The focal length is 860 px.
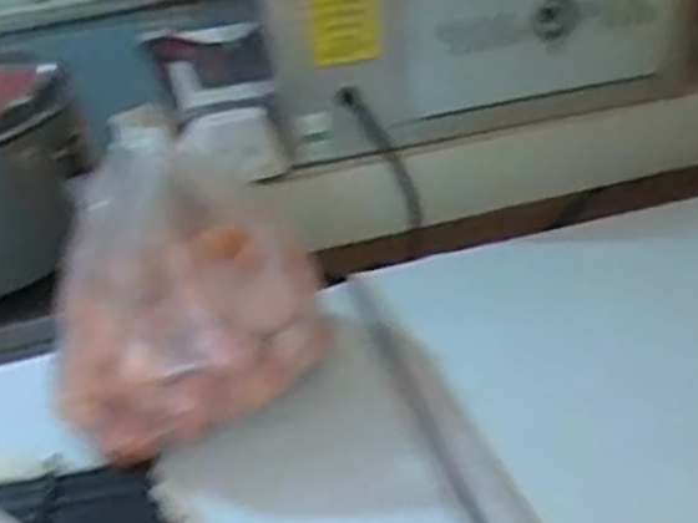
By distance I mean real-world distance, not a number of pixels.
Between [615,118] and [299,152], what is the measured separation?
51.5 cm

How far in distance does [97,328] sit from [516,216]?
661mm

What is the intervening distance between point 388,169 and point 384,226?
0.087m

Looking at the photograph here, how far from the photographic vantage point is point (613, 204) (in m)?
1.208

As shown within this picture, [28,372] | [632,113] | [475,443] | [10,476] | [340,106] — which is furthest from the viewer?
[632,113]

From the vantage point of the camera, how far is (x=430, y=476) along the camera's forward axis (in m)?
0.728

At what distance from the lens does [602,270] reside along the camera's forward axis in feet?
3.247

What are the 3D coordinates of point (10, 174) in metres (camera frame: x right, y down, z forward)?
(-0.479, -0.123, 1.237)

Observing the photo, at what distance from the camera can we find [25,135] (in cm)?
118.7

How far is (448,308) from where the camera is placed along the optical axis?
1047 millimetres

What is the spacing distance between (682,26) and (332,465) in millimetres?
762

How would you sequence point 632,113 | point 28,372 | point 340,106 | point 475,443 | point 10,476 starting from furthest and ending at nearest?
1. point 632,113
2. point 340,106
3. point 28,372
4. point 10,476
5. point 475,443

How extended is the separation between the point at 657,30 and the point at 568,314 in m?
0.393

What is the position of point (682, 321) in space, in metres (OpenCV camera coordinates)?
(0.391, 0.071, 0.994)

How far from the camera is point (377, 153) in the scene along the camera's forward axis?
1.106 m

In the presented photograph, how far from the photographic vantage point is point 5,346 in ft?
4.407

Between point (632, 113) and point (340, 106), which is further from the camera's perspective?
point (632, 113)

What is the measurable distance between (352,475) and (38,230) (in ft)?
2.361

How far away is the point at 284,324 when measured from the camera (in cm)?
74.9

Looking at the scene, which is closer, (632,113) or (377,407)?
(377,407)

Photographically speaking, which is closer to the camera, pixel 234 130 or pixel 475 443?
pixel 475 443

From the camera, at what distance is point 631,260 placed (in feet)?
3.192

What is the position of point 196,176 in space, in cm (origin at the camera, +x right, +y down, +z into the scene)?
(-12.7, -7.1, 72.2)
